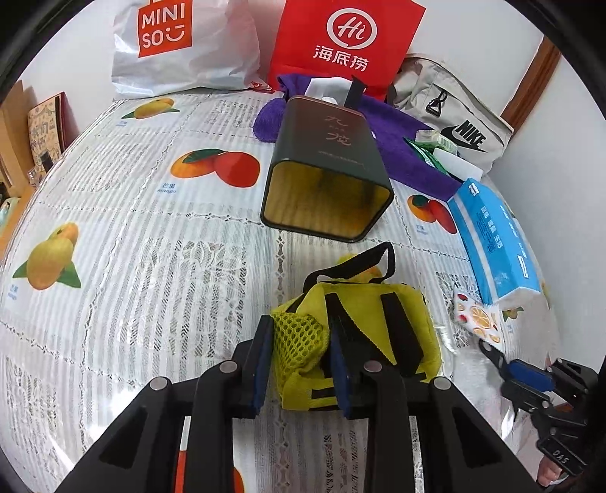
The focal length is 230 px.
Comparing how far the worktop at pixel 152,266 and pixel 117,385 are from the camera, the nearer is pixel 117,385.
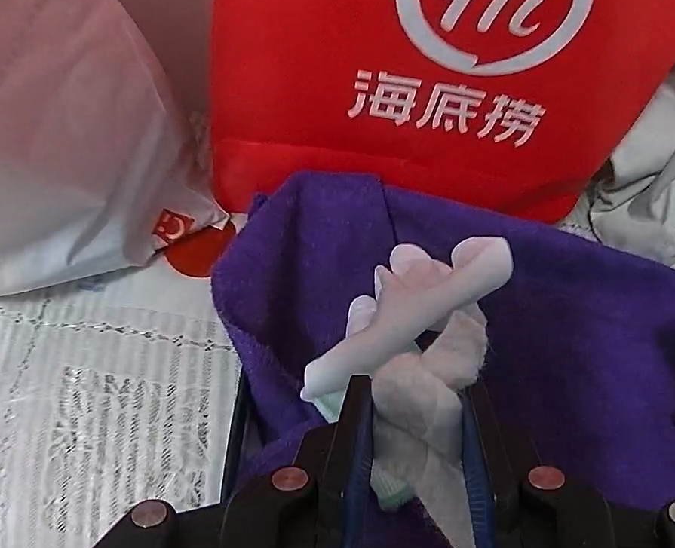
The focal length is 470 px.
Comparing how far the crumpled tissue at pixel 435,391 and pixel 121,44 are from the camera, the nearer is the crumpled tissue at pixel 435,391.
